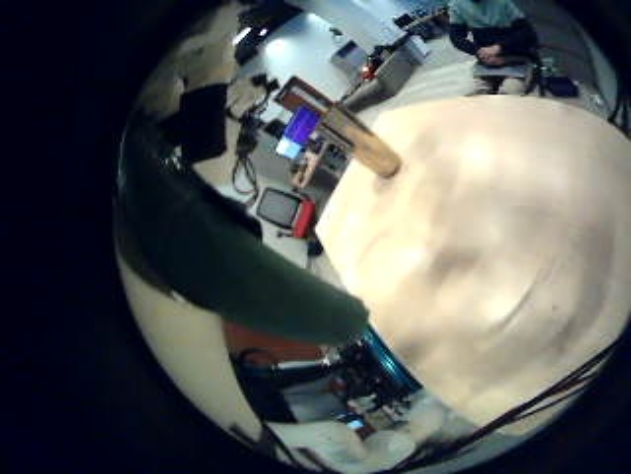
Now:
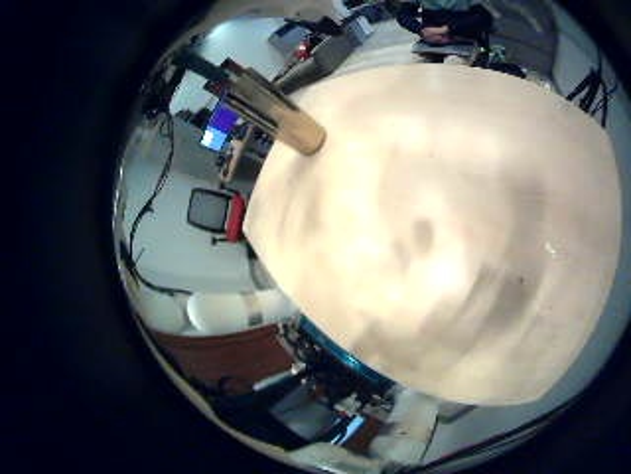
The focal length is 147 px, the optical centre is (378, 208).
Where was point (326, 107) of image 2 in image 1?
[401, 136]
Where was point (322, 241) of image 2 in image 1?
[389, 252]
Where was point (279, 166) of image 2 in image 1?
[356, 185]
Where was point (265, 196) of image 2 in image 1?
[341, 206]
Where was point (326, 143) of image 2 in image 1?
[401, 168]
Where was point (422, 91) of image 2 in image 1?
[485, 125]
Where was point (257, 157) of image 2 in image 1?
[329, 168]
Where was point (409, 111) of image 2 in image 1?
[473, 145]
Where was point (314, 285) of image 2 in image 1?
[374, 287]
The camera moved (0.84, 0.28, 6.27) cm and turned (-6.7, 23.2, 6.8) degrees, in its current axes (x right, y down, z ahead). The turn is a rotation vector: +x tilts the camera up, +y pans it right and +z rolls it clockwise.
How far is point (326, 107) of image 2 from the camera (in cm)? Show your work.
In image 1: (401, 136)
Lens distortion: too large to triangulate
Estimated depth ~ 43.9 cm
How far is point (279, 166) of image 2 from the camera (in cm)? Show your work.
In image 1: (356, 185)
Lens distortion: too large to triangulate
Estimated depth ~ 46.9 cm
